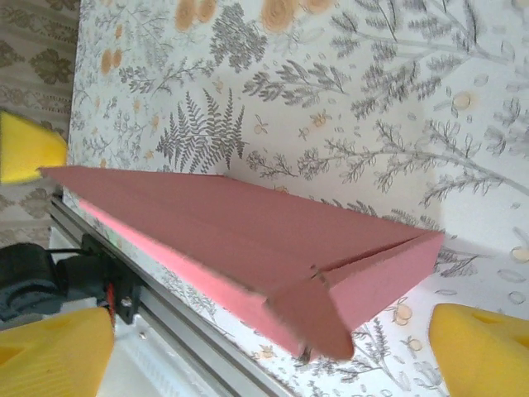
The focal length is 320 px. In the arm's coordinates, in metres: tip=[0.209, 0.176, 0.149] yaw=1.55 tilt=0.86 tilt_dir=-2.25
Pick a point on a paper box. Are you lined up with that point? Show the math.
Paper box: pixel (306, 269)
Going straight down, the gripper lands at: (423, 261)
Gap right in the image ≈ 0.005 m (measured parallel to the ground, though from here the point appears left of the landing spot)
Gap up in the image ≈ 0.014 m (measured parallel to the ground, though from here the point appears below the landing spot)
Image right, in the arm's axes = (cos(yaw), sin(yaw)) = (cos(1.55), sin(1.55)) = (0.021, 1.000)
Image up, in the arm's axes = (-sin(yaw), cos(yaw)) = (-1.000, 0.021)
Move = gap right × image right + gap up × image up = 0.005 × (0.021, 1.000) + 0.014 × (-1.000, 0.021) = (-0.014, 0.005) m
Target = tip + move = (0.209, 0.176) + (-0.014, 0.005) = (0.195, 0.181) m
Length of the move = √((-0.014)² + 0.005²) = 0.015 m
Lined up (within 0.02 m)? 0.015 < 0.02, so yes
